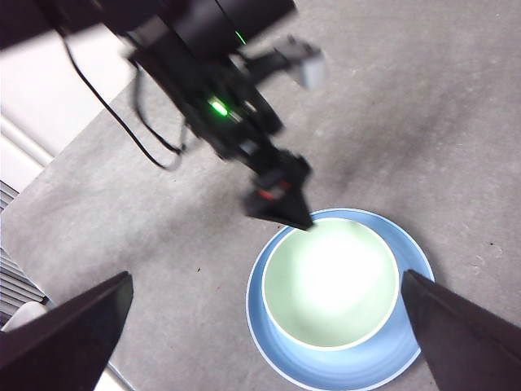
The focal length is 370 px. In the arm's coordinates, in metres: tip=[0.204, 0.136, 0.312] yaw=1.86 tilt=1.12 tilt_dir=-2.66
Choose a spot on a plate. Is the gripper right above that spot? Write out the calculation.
Plate: at (342, 371)
Spot straight below the gripper: below the picture
Offset right in the picture ≈ -0.032 m
Offset up in the picture ≈ 0.045 m
Picture right, in the arm's axes = (cos(yaw), sin(yaw)) = (cos(1.86), sin(1.86)) = (-0.285, 0.958)
Picture up, in the arm's axes = (-sin(yaw), cos(yaw)) = (-0.958, -0.285)
Move = offset right × picture right + offset up × picture up = -0.032 × (-0.285, 0.958) + 0.045 × (-0.958, -0.285) = (-0.034, -0.043) m
Target = tip + move = (0.204, 0.136) + (-0.034, -0.043) = (0.170, 0.093) m
Length of the move = √((-0.034)² + (-0.043)²) = 0.055 m
Lined up (within 0.02 m)? 0.055 ≥ 0.02, so no
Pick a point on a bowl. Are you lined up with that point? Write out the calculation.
Bowl: at (330, 281)
Spot straight below the gripper: below the picture
Offset right in the picture ≈ -0.031 m
Offset up in the picture ≈ 0.135 m
Picture right, in the arm's axes = (cos(yaw), sin(yaw)) = (cos(1.86), sin(1.86)) = (-0.285, 0.958)
Picture up, in the arm's axes = (-sin(yaw), cos(yaw)) = (-0.958, -0.285)
Move = offset right × picture right + offset up × picture up = -0.031 × (-0.285, 0.958) + 0.135 × (-0.958, -0.285) = (-0.120, -0.068) m
Target = tip + move = (0.204, 0.136) + (-0.120, -0.068) = (0.084, 0.068) m
Length of the move = √((-0.120)² + (-0.068)²) = 0.138 m
Lined up (within 0.02 m)? 0.138 ≥ 0.02, so no
